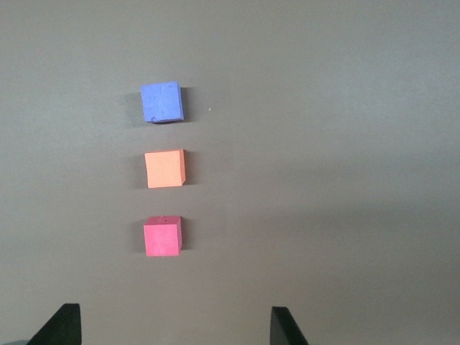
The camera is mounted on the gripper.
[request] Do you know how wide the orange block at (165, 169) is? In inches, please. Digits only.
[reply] 2.6
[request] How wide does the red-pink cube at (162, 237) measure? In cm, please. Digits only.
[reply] 6.7
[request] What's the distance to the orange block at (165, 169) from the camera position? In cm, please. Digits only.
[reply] 55.1
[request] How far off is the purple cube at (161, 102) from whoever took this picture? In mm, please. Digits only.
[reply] 531
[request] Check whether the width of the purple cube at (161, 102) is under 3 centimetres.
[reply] no
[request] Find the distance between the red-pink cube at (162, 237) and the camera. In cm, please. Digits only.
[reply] 58.0
